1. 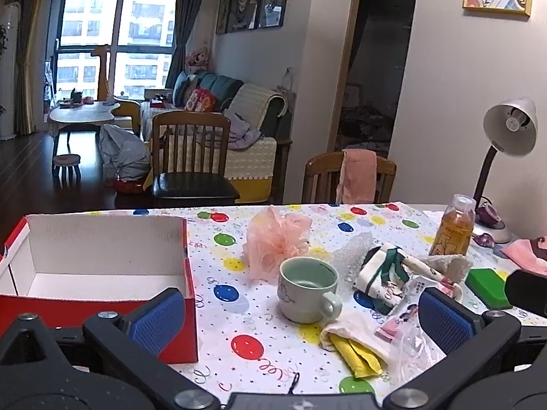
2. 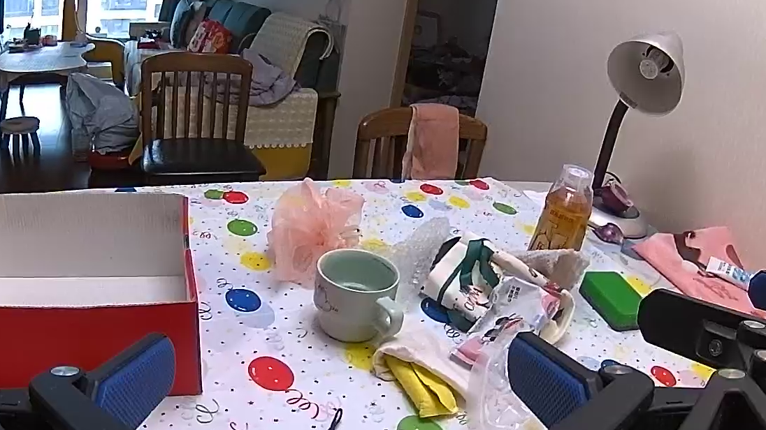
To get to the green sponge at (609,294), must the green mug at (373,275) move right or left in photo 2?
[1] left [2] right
[2]
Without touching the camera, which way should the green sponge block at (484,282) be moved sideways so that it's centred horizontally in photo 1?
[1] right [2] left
[2]
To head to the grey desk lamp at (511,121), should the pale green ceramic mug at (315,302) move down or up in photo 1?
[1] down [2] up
[2]
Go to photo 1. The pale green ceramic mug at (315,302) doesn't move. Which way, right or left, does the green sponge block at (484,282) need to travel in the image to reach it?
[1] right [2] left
[2]
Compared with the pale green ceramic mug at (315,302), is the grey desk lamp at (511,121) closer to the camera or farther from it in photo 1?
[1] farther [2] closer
[1]
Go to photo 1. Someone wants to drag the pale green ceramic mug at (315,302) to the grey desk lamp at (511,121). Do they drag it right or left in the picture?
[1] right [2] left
[1]
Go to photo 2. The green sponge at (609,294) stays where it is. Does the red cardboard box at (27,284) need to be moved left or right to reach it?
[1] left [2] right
[2]
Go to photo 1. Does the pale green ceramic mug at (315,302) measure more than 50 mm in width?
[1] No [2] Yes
[2]
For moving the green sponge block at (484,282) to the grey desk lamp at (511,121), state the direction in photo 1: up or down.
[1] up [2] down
[1]
